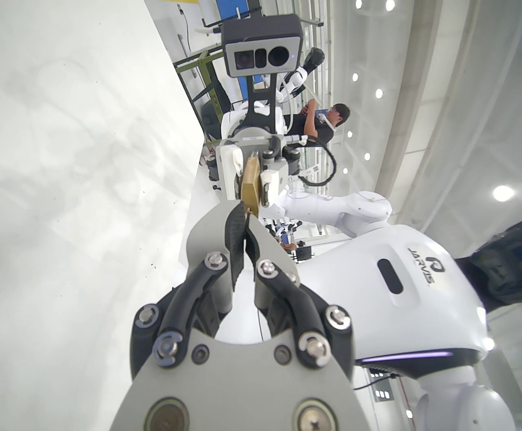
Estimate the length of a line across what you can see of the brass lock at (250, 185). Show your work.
Real span ≈ 4.2 cm
Edges: (249, 212), (252, 155)
Apparent span = √((252 − 249)² + (212 − 155)²) = 57 px
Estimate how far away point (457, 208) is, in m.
3.455
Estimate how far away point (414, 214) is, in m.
4.623
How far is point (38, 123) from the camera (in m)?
0.185
